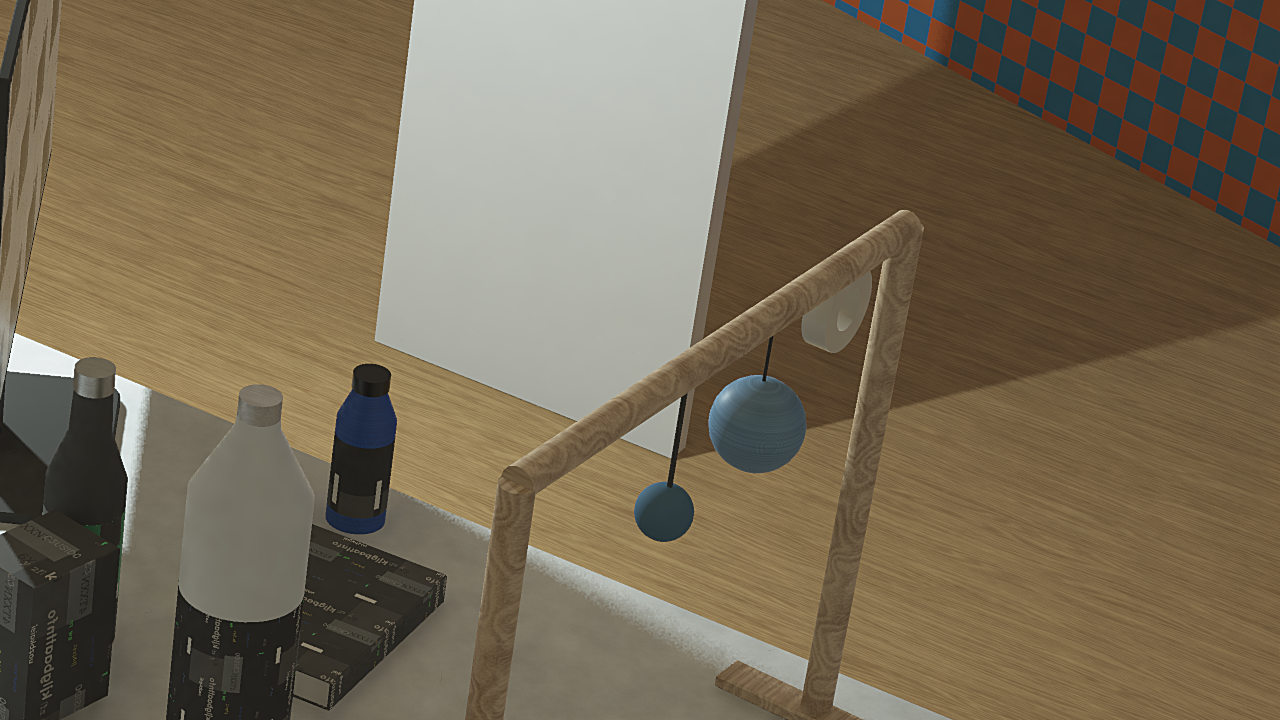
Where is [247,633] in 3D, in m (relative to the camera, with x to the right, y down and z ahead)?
(-0.271, 0.189, 2.756)

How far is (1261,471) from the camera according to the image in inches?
192.01

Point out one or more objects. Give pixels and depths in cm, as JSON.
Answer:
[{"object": "ball", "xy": [664, 512], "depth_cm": 261.8}]

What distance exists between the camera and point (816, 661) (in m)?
2.98

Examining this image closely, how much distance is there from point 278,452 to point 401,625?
0.34 meters

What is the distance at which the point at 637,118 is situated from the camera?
4.54 meters

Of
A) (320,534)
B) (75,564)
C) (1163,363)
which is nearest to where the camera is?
(75,564)

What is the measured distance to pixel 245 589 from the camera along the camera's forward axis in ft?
8.98

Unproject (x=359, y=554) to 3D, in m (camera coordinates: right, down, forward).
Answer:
(-0.217, 0.151, 3.087)

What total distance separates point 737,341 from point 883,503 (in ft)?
6.88

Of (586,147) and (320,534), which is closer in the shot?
(320,534)

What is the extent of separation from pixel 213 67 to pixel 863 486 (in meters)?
2.71

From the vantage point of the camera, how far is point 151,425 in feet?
10.69

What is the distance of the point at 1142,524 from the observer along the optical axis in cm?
472.8

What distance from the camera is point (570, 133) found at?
459.8 cm

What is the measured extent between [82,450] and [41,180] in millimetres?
427

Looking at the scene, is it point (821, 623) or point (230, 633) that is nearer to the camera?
point (230, 633)

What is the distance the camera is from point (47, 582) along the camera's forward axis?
9.210 feet
